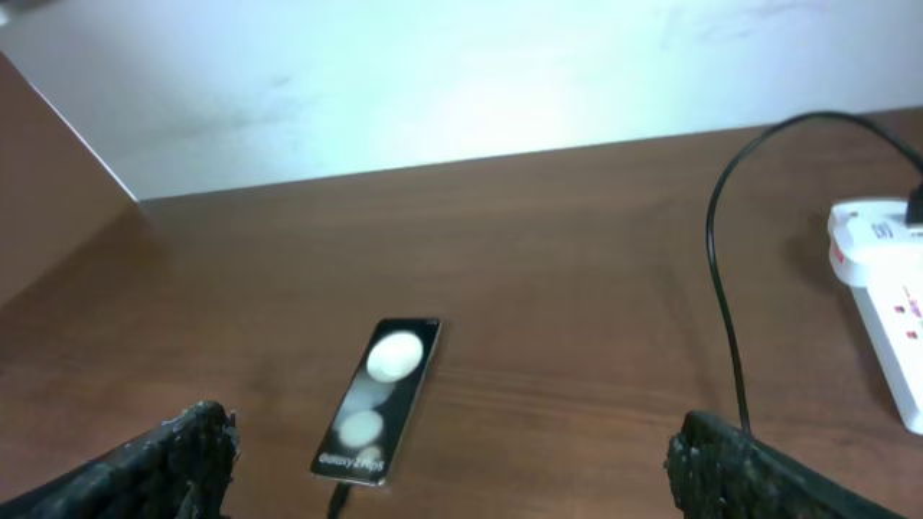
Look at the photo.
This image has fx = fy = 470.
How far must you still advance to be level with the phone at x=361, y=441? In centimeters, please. 21.2 centimeters from the fingertips.
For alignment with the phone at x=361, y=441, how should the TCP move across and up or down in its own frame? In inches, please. Move the gripper 3.1 inches left and 8.8 inches down.
